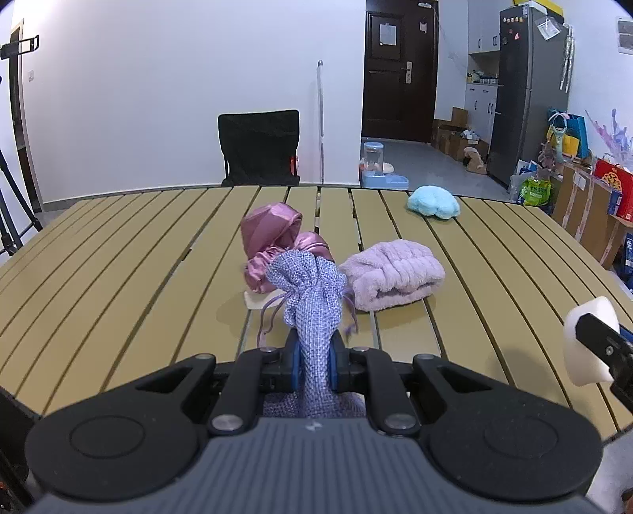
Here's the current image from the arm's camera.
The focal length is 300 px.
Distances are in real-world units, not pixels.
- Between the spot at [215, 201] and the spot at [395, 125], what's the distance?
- Approximately 12.2 feet.
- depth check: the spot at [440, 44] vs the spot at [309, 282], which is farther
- The spot at [440, 44].
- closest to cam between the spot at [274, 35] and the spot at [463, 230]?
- The spot at [463, 230].
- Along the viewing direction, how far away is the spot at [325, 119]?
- Approximately 5.1 feet.
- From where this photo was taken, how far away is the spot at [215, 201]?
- Approximately 1.7 feet.
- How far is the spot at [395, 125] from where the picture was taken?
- Approximately 11.6 feet.
